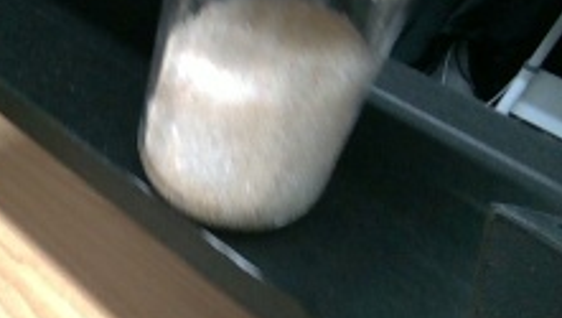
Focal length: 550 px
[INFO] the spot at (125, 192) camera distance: 16.2 centimetres
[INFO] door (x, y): No door in view
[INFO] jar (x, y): (275, 57)
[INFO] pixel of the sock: Not in this picture
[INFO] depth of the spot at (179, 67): 14.3 centimetres
